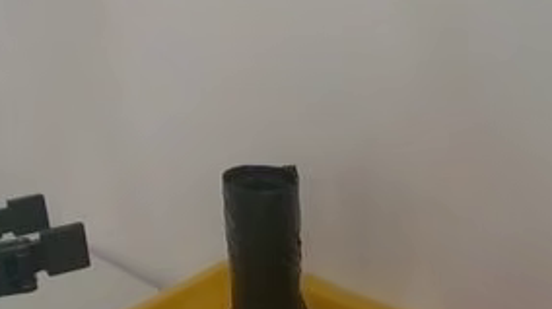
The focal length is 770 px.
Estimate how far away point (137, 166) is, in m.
0.643
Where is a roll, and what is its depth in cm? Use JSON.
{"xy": [265, 298], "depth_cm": 43.8}
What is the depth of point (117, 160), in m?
0.661
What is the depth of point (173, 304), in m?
0.497
